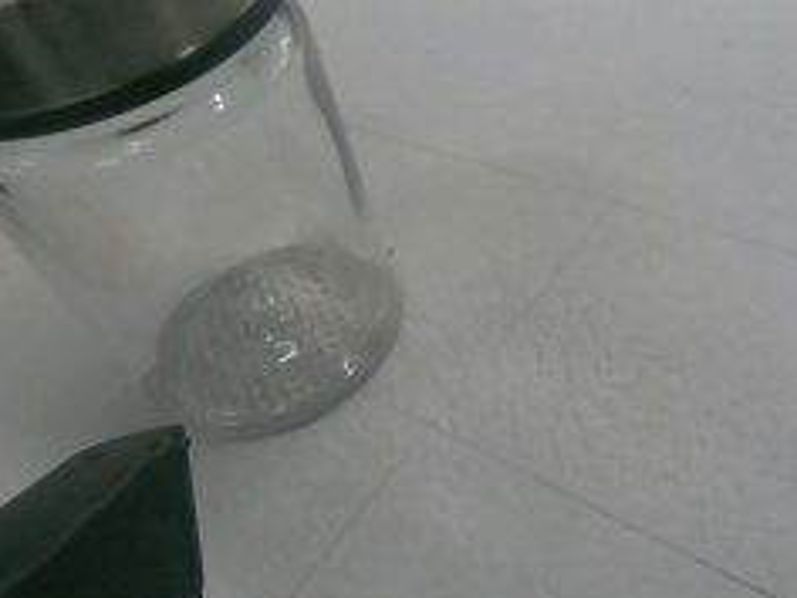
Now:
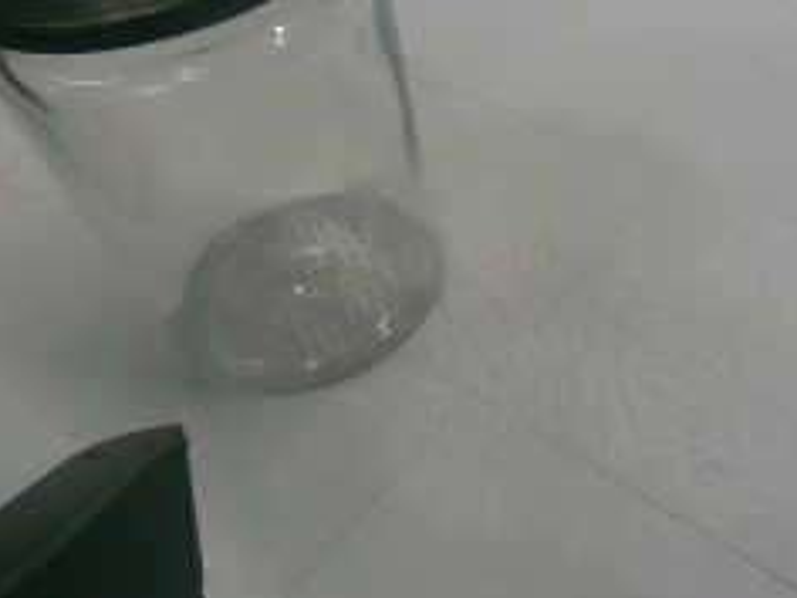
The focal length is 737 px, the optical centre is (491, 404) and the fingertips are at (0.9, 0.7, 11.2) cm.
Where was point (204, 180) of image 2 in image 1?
[164, 245]
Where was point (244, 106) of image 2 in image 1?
[193, 172]
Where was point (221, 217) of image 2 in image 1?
[187, 278]
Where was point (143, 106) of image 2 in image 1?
[97, 180]
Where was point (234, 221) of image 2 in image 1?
[200, 280]
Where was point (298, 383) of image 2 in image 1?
[267, 428]
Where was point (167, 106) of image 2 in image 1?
[119, 178]
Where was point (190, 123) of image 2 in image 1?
[144, 192]
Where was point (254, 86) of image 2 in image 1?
[200, 151]
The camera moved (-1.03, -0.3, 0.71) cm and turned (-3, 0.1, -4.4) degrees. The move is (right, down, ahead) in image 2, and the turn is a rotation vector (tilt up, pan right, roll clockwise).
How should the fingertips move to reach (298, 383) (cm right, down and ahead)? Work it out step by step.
Match in image 1: (267, 428)
Lens distortion: small
Without the rotation = (267, 428) rotated by (3, -0.1, 4.4) degrees = (266, 372)
Disparity in x = 266 − 298 = -32 px
Pixels from centre = 266 − 491 = -225 px
Depth = (focal length × move right − pixels from centre × move ahead) ÷ disparity = (737 × (-1.03) − (-225) × 0.71) ÷ (-32) = (-759.11 − (-159.75)) ÷ (-32) = -599.36 ÷ (-32) = 18.7 cm
Right of the camera = (x − centre x) × depth ÷ focal length = (298 − 491) × 18.7 ÷ 737 = -4.9 cm
Down from the camera = (y − centre y) × depth ÷ focal length = (383 − 404) × 18.7 ÷ 737 = -0.5 cm
From the fingertips = (right, down, depth) − fingertips = (-4.9, -0.5, 18.7) − (0.9, 0.7, 11.2) = (-5.8, -1.2, 7.5) cm
If I closed now, would that point be between the fingertips? no
